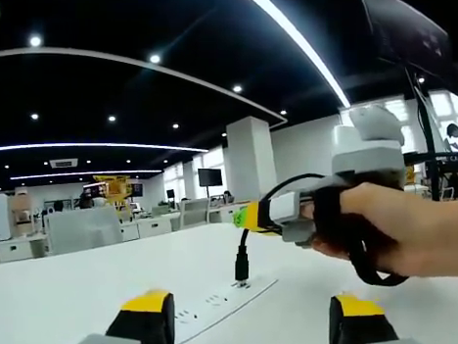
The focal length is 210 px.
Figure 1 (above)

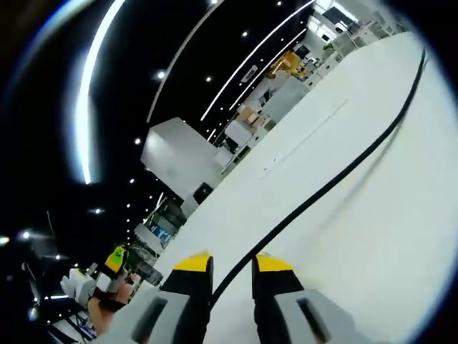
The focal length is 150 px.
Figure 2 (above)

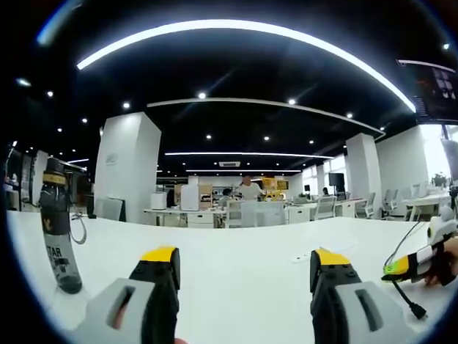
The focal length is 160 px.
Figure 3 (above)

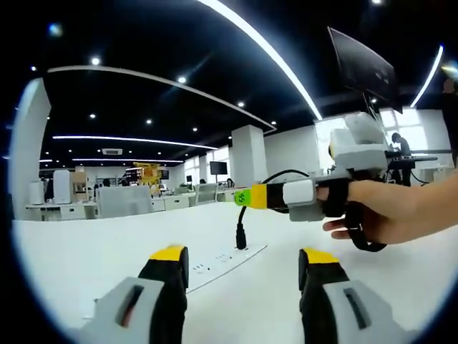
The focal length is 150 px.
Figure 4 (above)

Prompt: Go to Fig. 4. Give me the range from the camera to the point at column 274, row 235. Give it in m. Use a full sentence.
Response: The camera is separated from the point at column 274, row 235 by 0.29 meters.

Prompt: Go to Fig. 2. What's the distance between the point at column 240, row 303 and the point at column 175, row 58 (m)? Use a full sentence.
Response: The actual distance between the point at column 240, row 303 and the point at column 175, row 58 is close to 2.87 meters.

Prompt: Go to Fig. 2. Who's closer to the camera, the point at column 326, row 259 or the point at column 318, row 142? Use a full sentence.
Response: In the depth comparison of the point at column 326, row 259 and the point at column 318, row 142, the closer one is the point at column 326, row 259.

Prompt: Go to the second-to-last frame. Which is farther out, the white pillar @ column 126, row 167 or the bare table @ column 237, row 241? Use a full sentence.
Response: For the white pillar @ column 126, row 167 versus the bare table @ column 237, row 241, the deeper object is the white pillar.

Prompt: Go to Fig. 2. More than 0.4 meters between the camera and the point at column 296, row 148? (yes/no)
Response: No.

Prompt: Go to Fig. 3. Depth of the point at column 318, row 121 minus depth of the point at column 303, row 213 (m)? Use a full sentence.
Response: Relative to the point at column 303, row 213, the point at column 318, row 121 is further back by 1.02 meters.

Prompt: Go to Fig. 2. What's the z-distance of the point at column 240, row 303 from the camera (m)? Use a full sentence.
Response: The point at column 240, row 303 appears at a camera distance of 0.12 meters.

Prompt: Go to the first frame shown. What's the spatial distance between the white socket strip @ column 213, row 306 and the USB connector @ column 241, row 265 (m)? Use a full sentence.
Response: Between the white socket strip @ column 213, row 306 and the USB connector @ column 241, row 265, the distance is 0.06 meters.

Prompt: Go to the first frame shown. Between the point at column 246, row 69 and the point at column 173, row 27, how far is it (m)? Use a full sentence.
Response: Between the point at column 173, row 27 and the point at column 246, row 69, the distance is 1.38 meters.

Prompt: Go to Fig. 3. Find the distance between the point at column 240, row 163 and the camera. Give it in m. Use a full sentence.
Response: From where the picture was taken, the point at column 240, row 163 is about 5.34 meters away.

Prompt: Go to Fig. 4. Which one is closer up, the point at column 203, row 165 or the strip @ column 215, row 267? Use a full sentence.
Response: Of the point at column 203, row 165 and the strip @ column 215, row 267, the lower depth value goes to the strip @ column 215, row 267.

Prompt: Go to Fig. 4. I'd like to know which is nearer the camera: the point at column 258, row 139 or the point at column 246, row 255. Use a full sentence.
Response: Between the point at column 258, row 139 and the point at column 246, row 255, the lens is nearest to the point at column 246, row 255.

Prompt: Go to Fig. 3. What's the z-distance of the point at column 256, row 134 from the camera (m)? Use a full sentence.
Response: The point at column 256, row 134 sits 4.28 meters from the camera.

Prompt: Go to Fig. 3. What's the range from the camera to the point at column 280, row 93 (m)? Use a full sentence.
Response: The point at column 280, row 93 appears at a camera distance of 2.55 meters.

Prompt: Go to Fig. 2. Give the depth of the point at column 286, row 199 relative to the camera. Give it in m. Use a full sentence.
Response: The distance between the lens and the point at column 286, row 199 is 0.20 meters.

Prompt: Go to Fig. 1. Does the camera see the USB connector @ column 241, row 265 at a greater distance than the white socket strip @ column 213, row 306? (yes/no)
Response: Yes.

